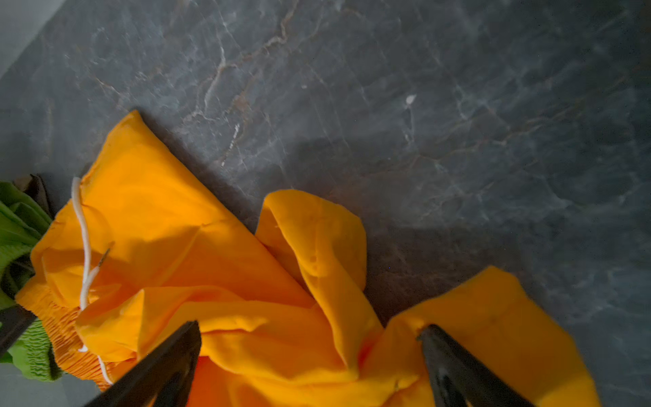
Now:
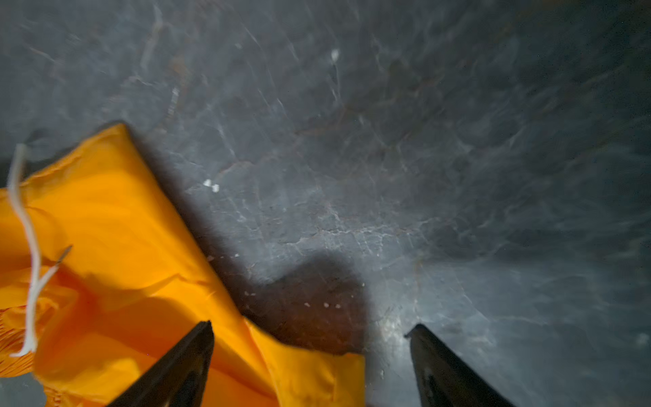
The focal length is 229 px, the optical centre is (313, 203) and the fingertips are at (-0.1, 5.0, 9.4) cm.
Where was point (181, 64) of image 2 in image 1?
[244, 101]
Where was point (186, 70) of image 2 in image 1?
[249, 107]
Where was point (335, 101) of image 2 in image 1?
[408, 145]
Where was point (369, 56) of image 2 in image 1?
[449, 102]
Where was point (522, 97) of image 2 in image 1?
[638, 153]
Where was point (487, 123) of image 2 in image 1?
[590, 179]
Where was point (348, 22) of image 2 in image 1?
[427, 68]
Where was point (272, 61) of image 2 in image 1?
[339, 102]
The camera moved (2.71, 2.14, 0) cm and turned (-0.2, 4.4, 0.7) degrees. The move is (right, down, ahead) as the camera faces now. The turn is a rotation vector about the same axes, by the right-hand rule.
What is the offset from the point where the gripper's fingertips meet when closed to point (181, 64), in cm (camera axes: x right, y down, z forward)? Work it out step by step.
Match in image 1: (244, 101)
Lens distortion: small
Corrected for the turn = (244, 101) rotated by (0.2, -4.4, -0.7) degrees = (223, 98)
Parallax in x = 223 - 181 = 42 px
Pixels from centre = 223 - 313 = -90 px
Depth = (focal length * move right - pixels from centre * move ahead) / parallax = (229 * 2.71 - (-90) * 0) / 42 = (620.59 - 0) / 42 = 620.59 / 42 = 14.8 cm
Right of the camera ≈ -8.5 cm
Down from the camera ≈ -8.4 cm
Offset = (right, down, depth) - fingertips = (-8.5, -8.4, 14.8) - (-0.1, 5.0, 9.4) = (-8.4, -13.4, 5.4) cm
Between the fingers? no
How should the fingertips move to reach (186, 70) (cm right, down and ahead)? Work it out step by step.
Match in image 1: (249, 107)
Lens distortion: small
Corrected for the turn = (249, 107) rotated by (0.2, -4.4, -0.7) degrees = (228, 105)
Parallax in x = 228 - 186 = 42 px
Pixels from centre = 228 - 313 = -85 px
Depth = (focal length * move right - pixels from centre * move ahead) / parallax = (229 * 2.71 - (-85) * 0) / 42 = (620.59 - 0) / 42 = 620.59 / 42 = 14.8 cm
Right of the camera ≈ -8.1 cm
Down from the camera ≈ -8.1 cm
Offset = (right, down, depth) - fingertips = (-8.1, -8.1, 14.8) - (-0.1, 5.0, 9.4) = (-8.0, -13.1, 5.4) cm
Between the fingers? no
